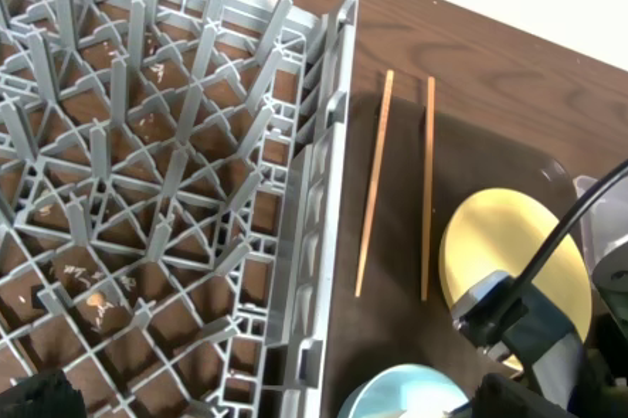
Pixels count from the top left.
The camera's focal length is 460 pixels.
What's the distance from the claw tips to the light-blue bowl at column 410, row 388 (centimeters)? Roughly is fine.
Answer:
30
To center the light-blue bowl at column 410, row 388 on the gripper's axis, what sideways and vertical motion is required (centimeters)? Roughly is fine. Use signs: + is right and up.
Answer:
11, -20
